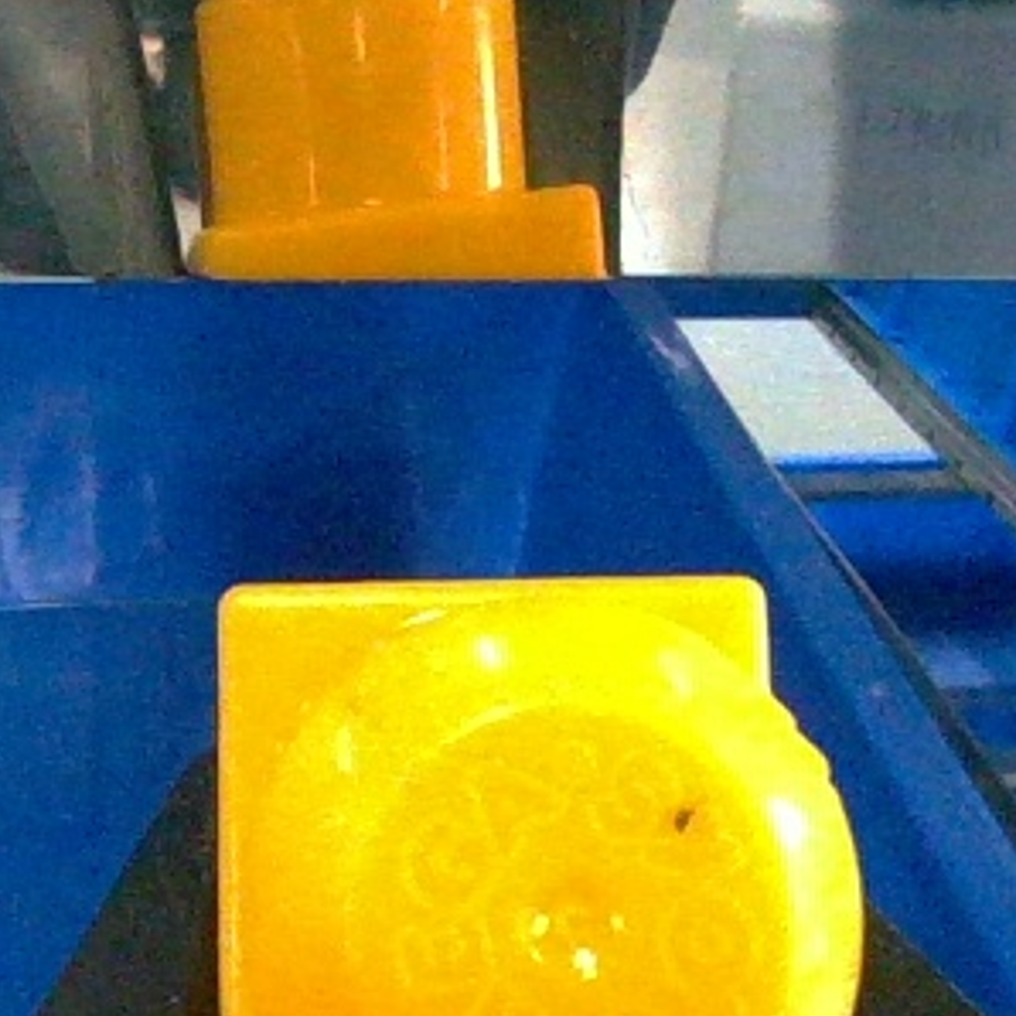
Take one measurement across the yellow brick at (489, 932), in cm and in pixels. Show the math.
True span ≈ 3.1 cm
Edge pixels: (219, 932), (864, 932)
Span in pixels = 864 − 219 = 645 px
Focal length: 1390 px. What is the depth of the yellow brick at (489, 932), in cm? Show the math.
Distance = focal length × true span / span in pixels = 1390 × 3.1 / 645 = 6.7 cm
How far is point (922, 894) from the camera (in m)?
0.296
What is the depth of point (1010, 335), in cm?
77.2
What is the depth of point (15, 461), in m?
0.550
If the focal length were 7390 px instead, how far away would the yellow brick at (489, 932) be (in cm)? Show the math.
Distance = focal length × true span / span in pixels = 7390 × 3.1 / 645 = 35.5 cm
